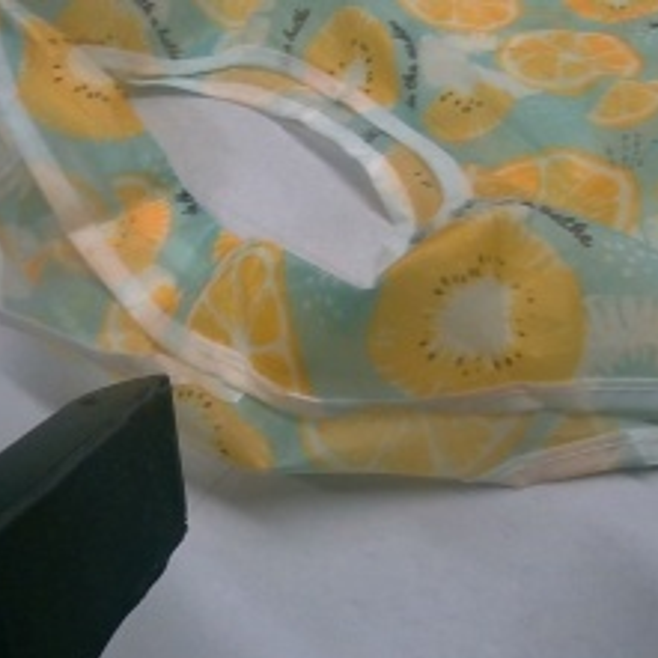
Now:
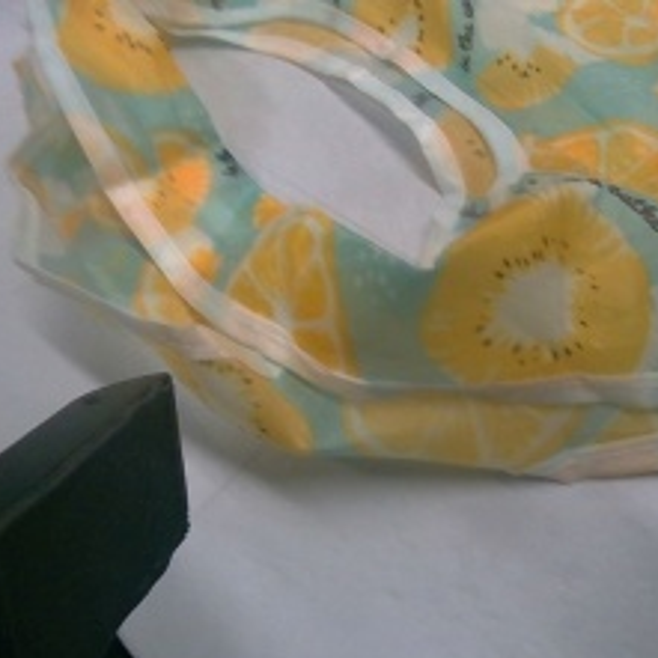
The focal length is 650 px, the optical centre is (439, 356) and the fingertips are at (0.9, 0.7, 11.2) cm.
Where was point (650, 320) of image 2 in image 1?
[585, 328]
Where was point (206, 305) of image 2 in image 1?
[168, 337]
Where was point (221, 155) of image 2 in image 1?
[180, 195]
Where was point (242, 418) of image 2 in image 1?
[203, 441]
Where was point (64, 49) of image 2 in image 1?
[24, 101]
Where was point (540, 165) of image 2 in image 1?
[483, 192]
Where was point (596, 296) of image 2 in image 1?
[533, 308]
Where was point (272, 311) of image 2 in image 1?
[230, 338]
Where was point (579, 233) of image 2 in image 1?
[513, 251]
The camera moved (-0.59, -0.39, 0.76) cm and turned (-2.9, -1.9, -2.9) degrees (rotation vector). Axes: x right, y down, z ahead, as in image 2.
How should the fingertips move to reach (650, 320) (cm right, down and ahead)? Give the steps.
In image 1: (585, 328)
Lens distortion: small
With the camera's turn undone = (585, 328) rotated by (2.9, 1.9, 2.9) degrees = (610, 303)
Disparity in x = 610 - 650 = -40 px
Pixels from centre = 610 - 439 = 171 px
Depth = (focal length · move right - pixels from centre · move ahead) / disparity = (650 · (-0.59) - 171 · 0.76) / (-40) = (-383.5 - 129.96) / (-40) = -513.46 / (-40) = 12.8 cm
Right of the camera = (x - centre x) · depth / focal length = (650 - 439) · 12.8 / 650 = 4.2 cm
Down from the camera = (y - centre y) · depth / focal length = (320 - 356) · 12.8 / 650 = -0.7 cm
From the fingertips = (right, down, depth) - fingertips = (4.2, -0.7, 12.8) - (0.9, 0.7, 11.2) = (3.3, -1.4, 1.6) cm
Is that point where the fingertips would close? no
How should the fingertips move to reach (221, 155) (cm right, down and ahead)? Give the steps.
In image 1: (180, 195)
Lens distortion: small
With the camera's turn undone = (180, 195) rotated by (2.9, 1.9, 2.9) degrees = (210, 149)
Disparity in x = 210 - 221 = -11 px
Pixels from centre = 210 - 439 = -229 px
Depth = (focal length · move right - pixels from centre · move ahead) / disparity = (650 · (-0.59) - (-229) · 0.76) / (-11) = (-383.5 - (-174.04)) / (-11) = -209.46 / (-11) = 19.0 cm
Right of the camera = (x - centre x) · depth / focal length = (221 - 439) · 19.0 / 650 = -6.4 cm
Down from the camera = (y - centre y) · depth / focal length = (155 - 356) · 19.0 / 650 = -5.9 cm
From the fingertips = (right, down, depth) - fingertips = (-6.4, -5.9, 19.0) - (0.9, 0.7, 11.2) = (-7.3, -6.6, 7.8) cm
Is that point where the fingertips would close? no
